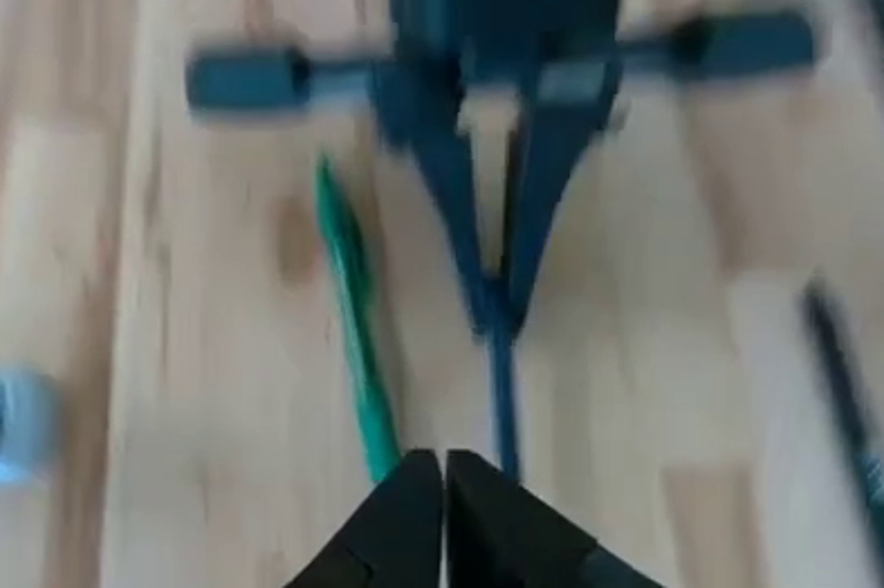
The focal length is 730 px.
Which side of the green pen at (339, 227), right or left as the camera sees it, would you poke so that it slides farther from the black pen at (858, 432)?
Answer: right
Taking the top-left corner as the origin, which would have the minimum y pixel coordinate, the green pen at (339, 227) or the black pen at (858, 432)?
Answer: the green pen
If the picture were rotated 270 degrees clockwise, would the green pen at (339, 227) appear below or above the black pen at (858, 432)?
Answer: below
